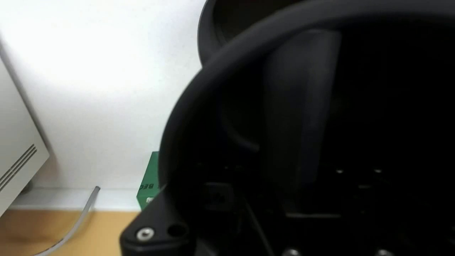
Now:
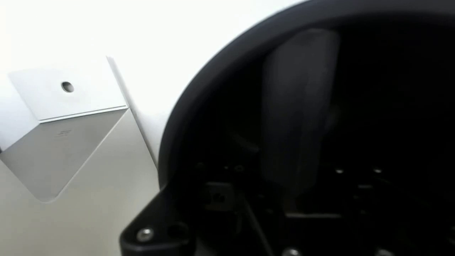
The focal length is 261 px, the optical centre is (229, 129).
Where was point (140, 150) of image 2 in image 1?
[0, 88]
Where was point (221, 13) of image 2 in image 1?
out of view
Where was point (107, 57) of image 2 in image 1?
out of view
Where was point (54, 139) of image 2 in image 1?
out of view
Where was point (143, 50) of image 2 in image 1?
out of view
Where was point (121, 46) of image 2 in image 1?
out of view
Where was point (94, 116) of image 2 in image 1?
out of view
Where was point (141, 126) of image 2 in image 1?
[8, 61]
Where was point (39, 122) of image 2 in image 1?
out of view
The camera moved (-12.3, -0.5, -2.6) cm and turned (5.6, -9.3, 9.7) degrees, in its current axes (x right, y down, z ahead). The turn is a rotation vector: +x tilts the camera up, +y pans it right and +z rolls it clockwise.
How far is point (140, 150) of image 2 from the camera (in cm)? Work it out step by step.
In image 1: (0, 88)
Lens distortion: small
Corrected for the turn = (0, 88) rotated by (-5.6, 9.3, -9.7) degrees = (66, 148)
Shift in x = 66 - 140 = -74 px
Pixels from centre = 66 - 229 = -163 px
Depth = (focal length × move right - pixels from centre × move ahead) / shift = (261 × (-12.3) - (-163) × (-2.6)) / (-74) = (-3210.3 - 423.8) / (-74) = -3634.1 / (-74) = 49.1 cm
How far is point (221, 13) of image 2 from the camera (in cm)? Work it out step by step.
In image 1: out of view, so can't triangulate
Estimated depth ≈ 39.9 cm
